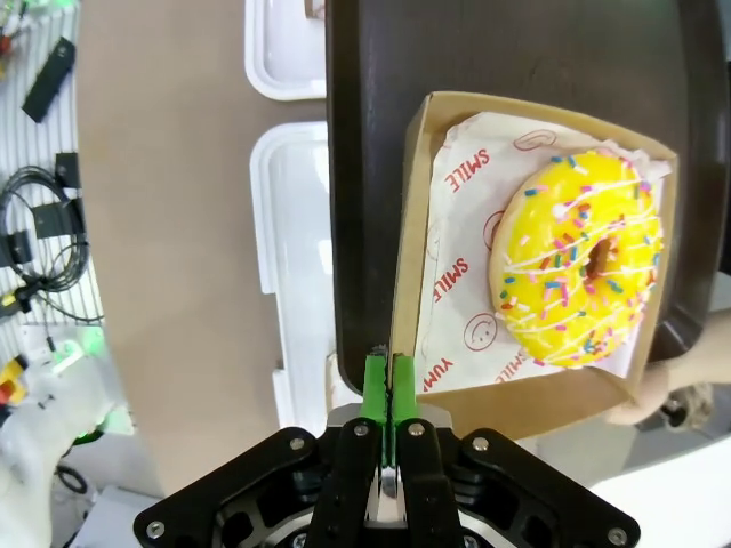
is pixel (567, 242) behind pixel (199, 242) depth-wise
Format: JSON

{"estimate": false}

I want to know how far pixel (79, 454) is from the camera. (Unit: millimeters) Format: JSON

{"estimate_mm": 1611}

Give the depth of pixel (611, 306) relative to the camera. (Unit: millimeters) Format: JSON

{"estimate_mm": 154}

